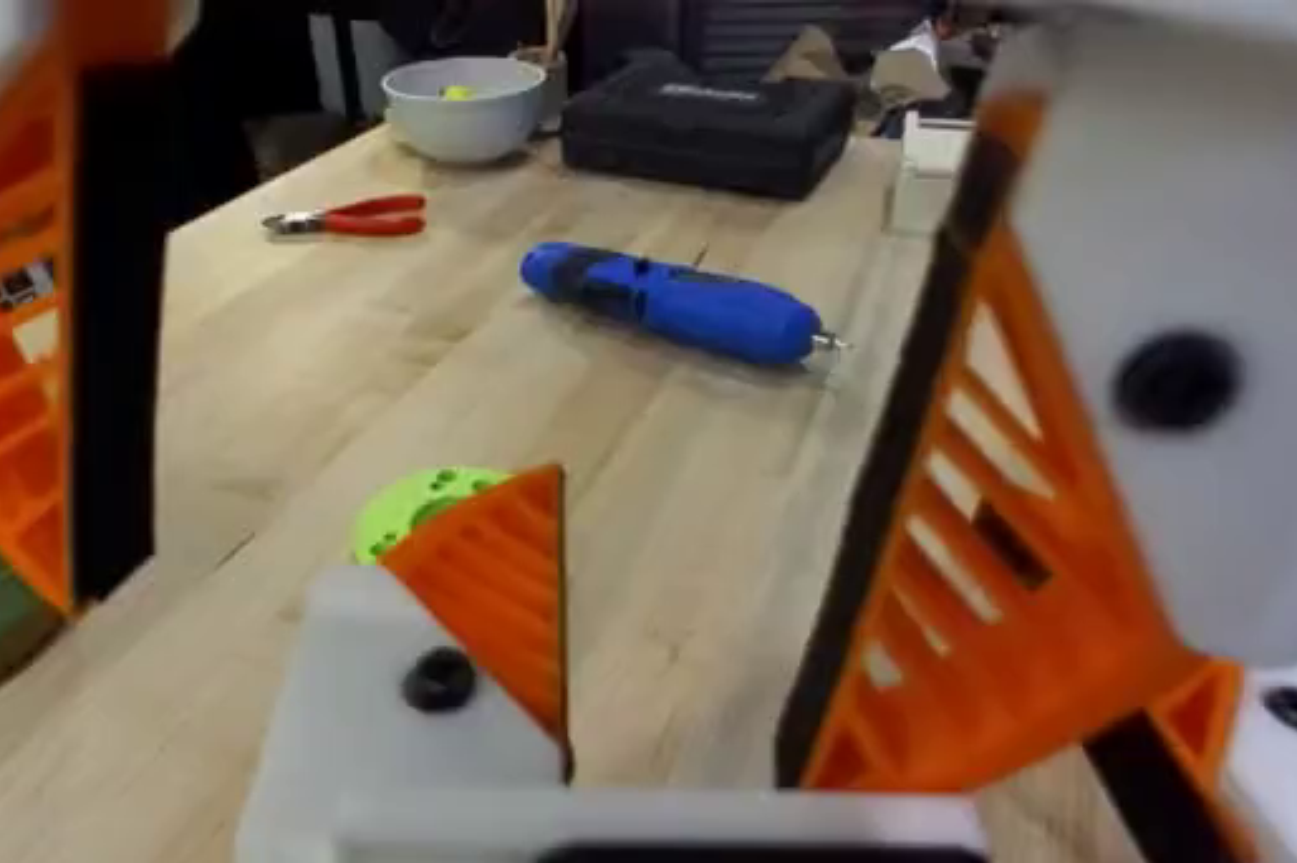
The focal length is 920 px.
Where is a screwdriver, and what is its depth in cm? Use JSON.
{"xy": [722, 314], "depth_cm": 54.2}
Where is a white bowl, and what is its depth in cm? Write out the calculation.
Position in the image: (465, 129)
Edges: (387, 111), (538, 111)
Size in pixels = 538 - 387 = 151 px
True size ≈ 13.7 cm
Depth = focal length · true size / size in pixels = 920 · 13.7 / 151 = 83.5 cm
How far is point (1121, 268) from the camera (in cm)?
9.9
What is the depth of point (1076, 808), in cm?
31.6
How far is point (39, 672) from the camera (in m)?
0.379
